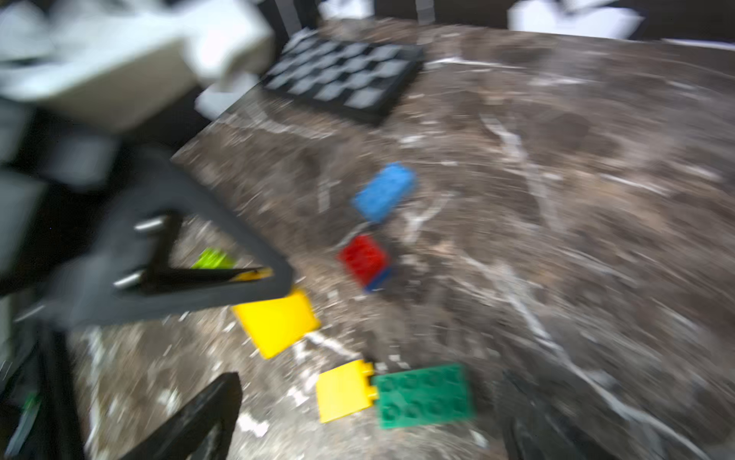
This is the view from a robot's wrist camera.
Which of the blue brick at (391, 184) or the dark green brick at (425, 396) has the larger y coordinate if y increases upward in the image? the blue brick
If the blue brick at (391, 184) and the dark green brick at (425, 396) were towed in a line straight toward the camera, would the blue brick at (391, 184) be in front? no
